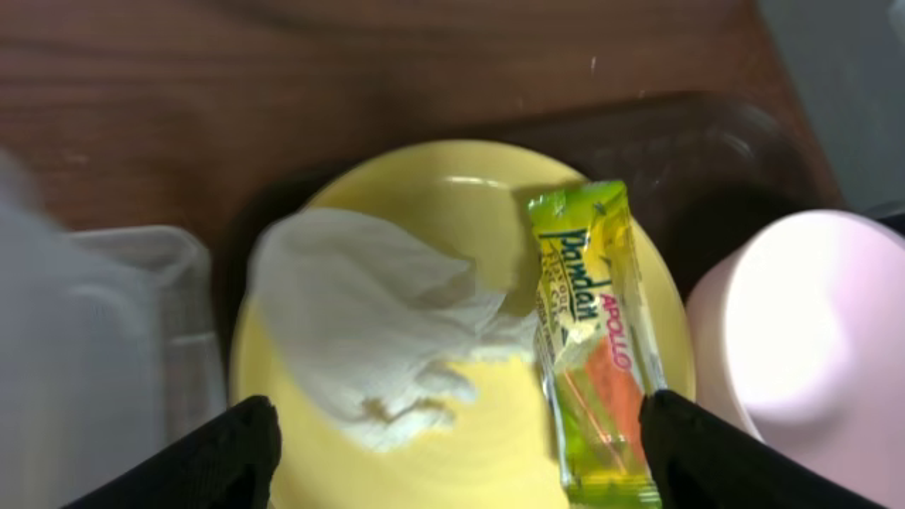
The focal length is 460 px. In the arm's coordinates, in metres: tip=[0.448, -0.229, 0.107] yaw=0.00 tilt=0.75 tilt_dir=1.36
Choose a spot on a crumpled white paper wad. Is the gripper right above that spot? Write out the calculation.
Crumpled white paper wad: at (375, 332)
Going straight down, the gripper lands at: (406, 399)
Offset right in the picture ~ -0.014 m
Offset up in the picture ~ 0.025 m
Picture right, in the arm's axes = (cos(yaw), sin(yaw)) = (cos(0.00), sin(0.00)) = (1.000, 0.000)
Picture up, in the arm's axes = (-sin(yaw), cos(yaw)) = (0.000, 1.000)
Move = offset right * picture right + offset up * picture up = -0.014 * (1.000, 0.000) + 0.025 * (0.000, 1.000) = (-0.014, 0.025) m
New position = tip + move = (0.448, -0.229) + (-0.014, 0.025) = (0.434, -0.204) m
Length of the move = sqrt((-0.014)**2 + 0.025**2) = 0.029 m
Lined up (within 0.02 m)? 0.029 >= 0.02, so no
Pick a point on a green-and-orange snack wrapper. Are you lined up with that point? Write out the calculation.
Green-and-orange snack wrapper: at (594, 340)
Going straight down, the gripper lands at: (406, 399)
Offset right in the picture ~ 0.079 m
Offset up in the picture ~ 0.025 m
Picture right, in the arm's axes = (cos(yaw), sin(yaw)) = (cos(0.00), sin(0.00)) = (1.000, 0.000)
Picture up, in the arm's axes = (-sin(yaw), cos(yaw)) = (0.000, 1.000)
Move = offset right * picture right + offset up * picture up = 0.079 * (1.000, 0.000) + 0.025 * (0.000, 1.000) = (0.079, 0.025) m
New position = tip + move = (0.448, -0.229) + (0.079, 0.025) = (0.527, -0.204) m
Length of the move = sqrt(0.079**2 + 0.025**2) = 0.083 m
Lined up (within 0.02 m)? 0.083 >= 0.02, so no
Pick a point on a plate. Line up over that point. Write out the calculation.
Plate: at (467, 185)
Going straight down, the gripper lands at: (406, 399)
Offset right in the picture ~ 0.024 m
Offset up in the picture ~ 0.096 m
Picture right, in the arm's axes = (cos(yaw), sin(yaw)) = (cos(0.00), sin(0.00)) = (1.000, 0.000)
Picture up, in the arm's axes = (-sin(yaw), cos(yaw)) = (0.000, 1.000)
Move = offset right * picture right + offset up * picture up = 0.024 * (1.000, 0.000) + 0.096 * (0.000, 1.000) = (0.024, 0.096) m
New position = tip + move = (0.448, -0.229) + (0.024, 0.096) = (0.472, -0.133) m
Length of the move = sqrt(0.024**2 + 0.096**2) = 0.099 m
Already lined up (within 0.02 m)? 0.099 >= 0.02, so no
